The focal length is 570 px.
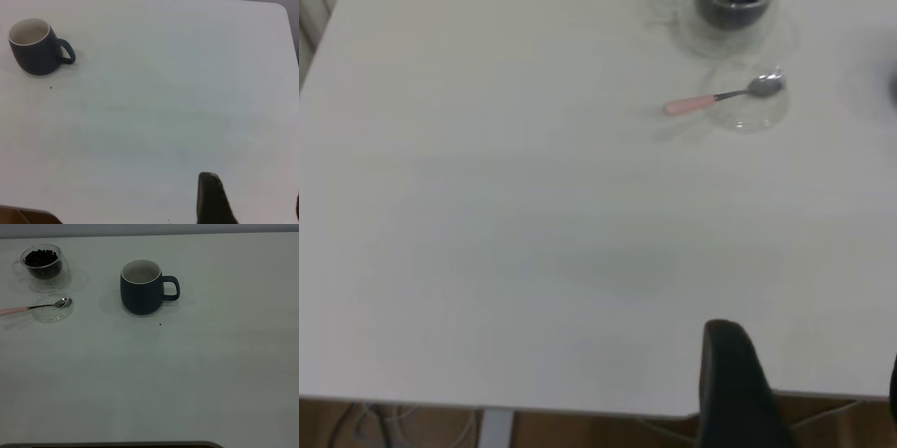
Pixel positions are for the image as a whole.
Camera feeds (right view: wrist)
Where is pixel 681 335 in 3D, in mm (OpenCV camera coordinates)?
(63, 87, 473)

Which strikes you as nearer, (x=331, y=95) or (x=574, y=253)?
(x=574, y=253)

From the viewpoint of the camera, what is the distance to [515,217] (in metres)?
0.519

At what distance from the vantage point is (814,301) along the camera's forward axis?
1.601 ft

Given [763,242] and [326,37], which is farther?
[326,37]

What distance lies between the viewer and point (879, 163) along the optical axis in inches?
21.64

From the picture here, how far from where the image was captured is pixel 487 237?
510mm

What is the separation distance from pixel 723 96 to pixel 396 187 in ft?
1.085

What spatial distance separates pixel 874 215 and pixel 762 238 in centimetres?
10.7

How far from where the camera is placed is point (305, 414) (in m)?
1.040

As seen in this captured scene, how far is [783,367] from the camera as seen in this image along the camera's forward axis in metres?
0.463

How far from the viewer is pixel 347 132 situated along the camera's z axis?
557 millimetres

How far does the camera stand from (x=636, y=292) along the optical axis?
489mm

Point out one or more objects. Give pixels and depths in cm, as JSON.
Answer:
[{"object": "spoon", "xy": [701, 101], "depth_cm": 58.2}]

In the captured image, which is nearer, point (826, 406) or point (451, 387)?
point (451, 387)

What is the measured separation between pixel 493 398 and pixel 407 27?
0.409 m

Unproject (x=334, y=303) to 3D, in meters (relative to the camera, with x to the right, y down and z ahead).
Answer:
(-0.224, 0.061, 0.481)

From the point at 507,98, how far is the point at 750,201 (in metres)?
0.261
